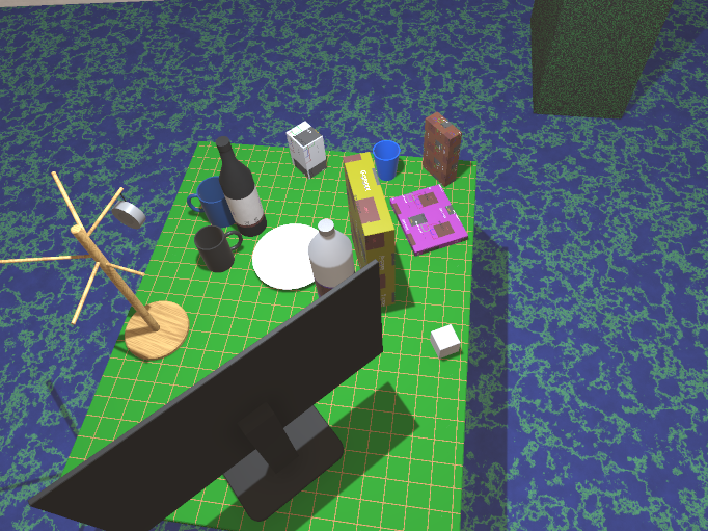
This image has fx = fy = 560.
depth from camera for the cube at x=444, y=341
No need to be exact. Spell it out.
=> one hundred twenty centimetres
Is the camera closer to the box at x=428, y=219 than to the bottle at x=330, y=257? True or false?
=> false
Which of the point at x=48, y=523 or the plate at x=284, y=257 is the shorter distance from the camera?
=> the plate at x=284, y=257
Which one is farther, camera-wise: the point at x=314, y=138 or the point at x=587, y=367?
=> the point at x=587, y=367
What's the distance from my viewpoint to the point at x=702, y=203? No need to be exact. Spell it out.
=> two hundred forty-two centimetres
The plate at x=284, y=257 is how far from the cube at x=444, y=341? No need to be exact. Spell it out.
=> forty-five centimetres
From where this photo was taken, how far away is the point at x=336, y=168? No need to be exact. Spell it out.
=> one hundred fifty-four centimetres
